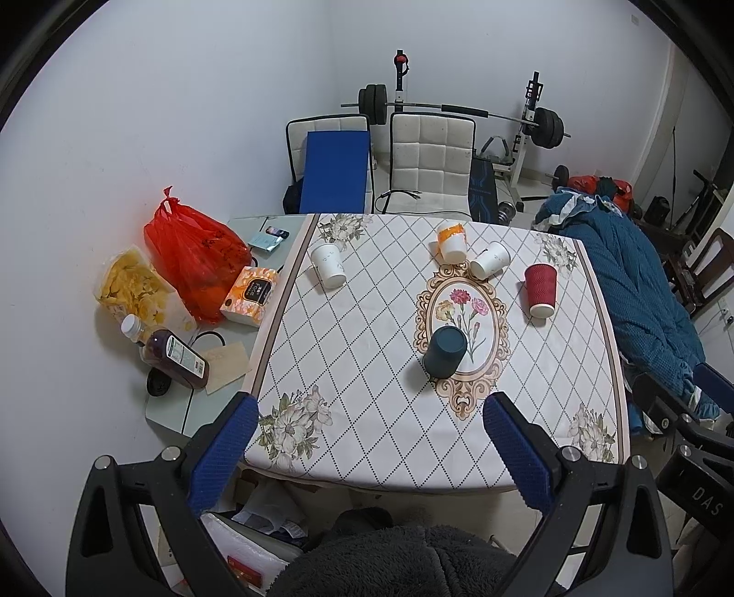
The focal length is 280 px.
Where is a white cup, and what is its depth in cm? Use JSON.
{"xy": [491, 260], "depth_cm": 61.1}
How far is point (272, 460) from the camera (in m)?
0.457
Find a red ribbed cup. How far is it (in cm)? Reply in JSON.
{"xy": [540, 290], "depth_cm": 55.2}
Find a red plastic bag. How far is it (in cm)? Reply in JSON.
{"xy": [193, 248], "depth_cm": 54.4}
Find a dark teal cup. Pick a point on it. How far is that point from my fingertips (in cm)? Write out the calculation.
Where the fingertips would meet: at (368, 385), depth ≈ 13.1 cm
Dark teal cup: at (444, 352), depth ≈ 45.4 cm
Ahead = object depth - fingertip depth = 45.4 - 13.1 = 32.3 cm
Right of the fingertips ≈ 12.6 cm
Down from the fingertips ≈ 3.3 cm
Total distance = sqrt(ahead^2 + right^2 + down^2) = sqrt(32.3^2 + 12.6^2 + 3.3^2) = 34.8 cm
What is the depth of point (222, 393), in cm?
53.5
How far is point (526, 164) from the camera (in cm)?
205.4
